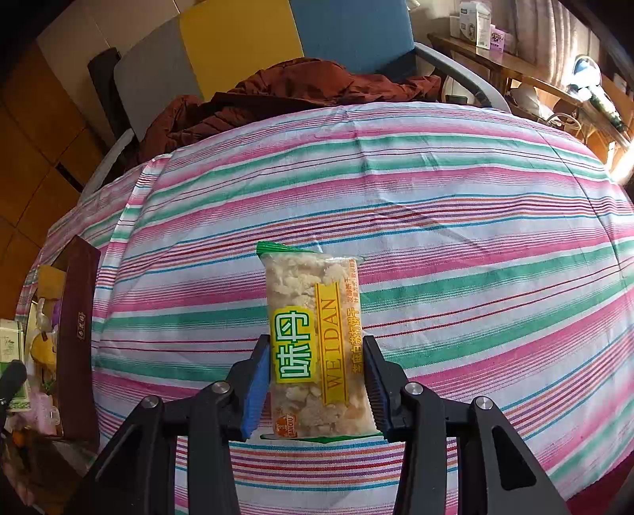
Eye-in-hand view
**Question:** Which is farther from the spot the photo was taken from, the point at 405,336 or the point at 404,231?
**Answer:** The point at 404,231.

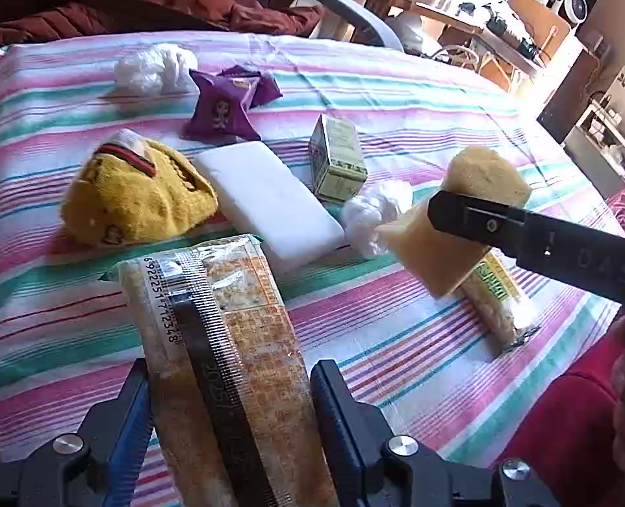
**Question:** Which is farther from the spot the photo was taken from, the point at 309,462 or the point at 20,192?
**Answer:** The point at 20,192.

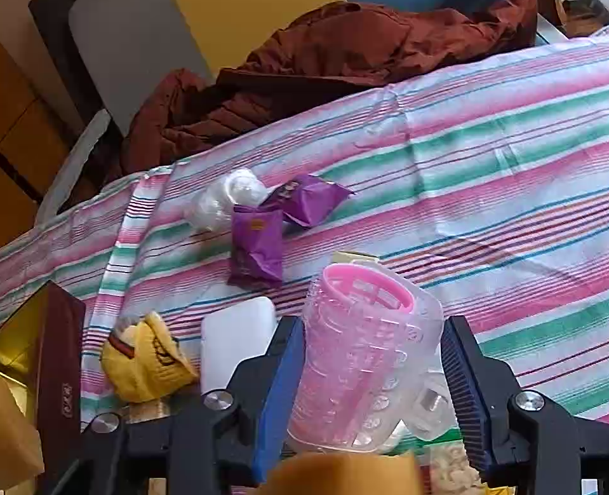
**Question:** Which is farther from the spot the photo was taken from, the point at 165,449 or the point at 354,427?
**Answer:** The point at 354,427.

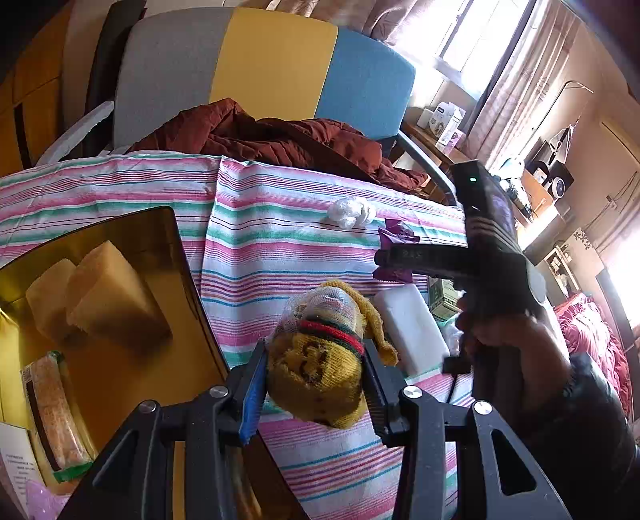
**Question:** Which is farther from the spot the photo was taken from, the point at 211,426 or the point at 375,401?
**Answer:** The point at 375,401.

